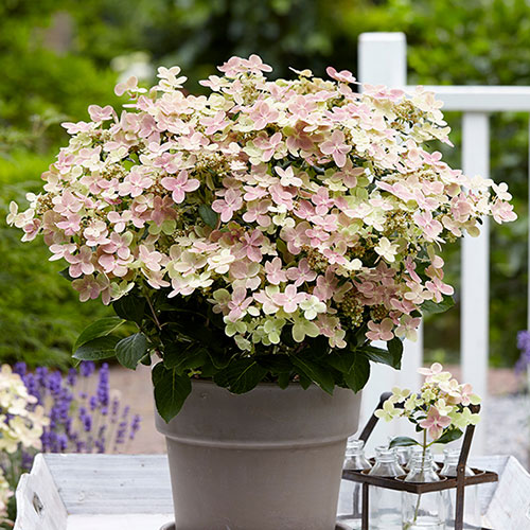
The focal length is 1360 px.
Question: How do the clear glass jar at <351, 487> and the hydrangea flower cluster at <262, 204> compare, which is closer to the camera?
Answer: hydrangea flower cluster

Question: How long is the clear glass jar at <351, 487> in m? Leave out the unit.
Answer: 0.12

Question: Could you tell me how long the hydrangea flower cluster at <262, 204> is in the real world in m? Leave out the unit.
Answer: 0.57

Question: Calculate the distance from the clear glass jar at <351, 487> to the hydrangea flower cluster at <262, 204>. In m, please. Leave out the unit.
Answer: 0.52

